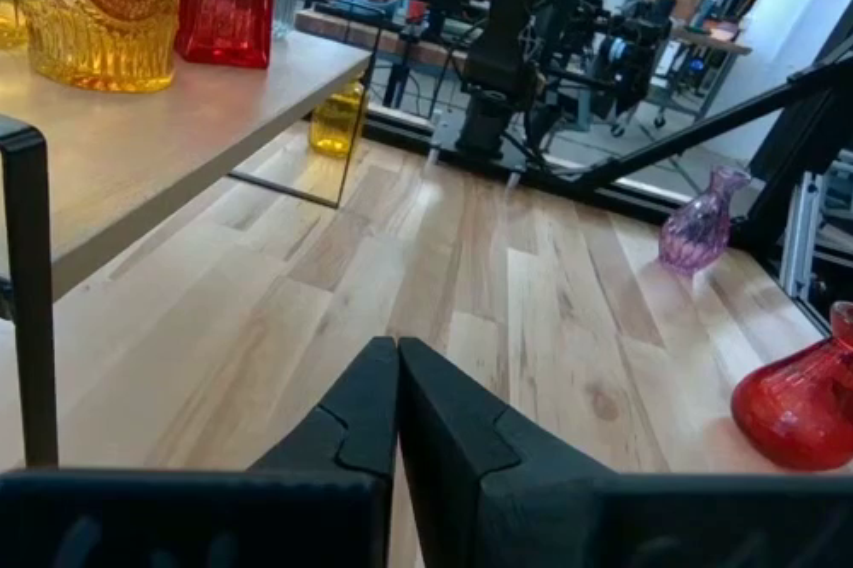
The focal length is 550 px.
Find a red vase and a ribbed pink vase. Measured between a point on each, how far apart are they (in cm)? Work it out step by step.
Red vase: at (800, 399), depth: about 33.9 cm
Ribbed pink vase: at (695, 234), depth: about 57.1 cm
Difference across the image: about 14.0 cm
Depth difference = 57.1 - 33.9 = 23.2 cm
Straight-line distance = sqrt(difference across the image^2 + depth difference^2) = sqrt(14.0^2 + 23.2^2) = 27.1 cm
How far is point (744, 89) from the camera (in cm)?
423.1
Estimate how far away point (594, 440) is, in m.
0.335
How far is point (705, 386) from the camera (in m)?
0.411
